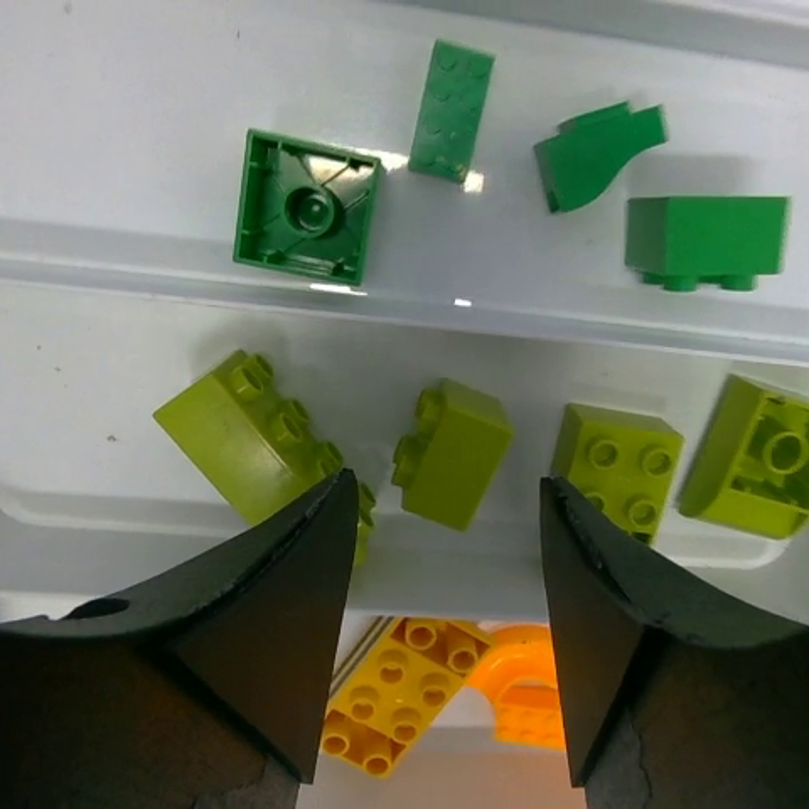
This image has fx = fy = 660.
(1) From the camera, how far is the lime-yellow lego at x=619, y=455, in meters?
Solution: Roughly 0.188 m.
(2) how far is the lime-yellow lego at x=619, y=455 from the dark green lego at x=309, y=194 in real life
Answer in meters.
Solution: Roughly 0.109 m.
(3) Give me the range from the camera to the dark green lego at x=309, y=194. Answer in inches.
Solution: Roughly 6.5 in.
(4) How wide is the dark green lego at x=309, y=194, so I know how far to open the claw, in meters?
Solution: Roughly 0.032 m.
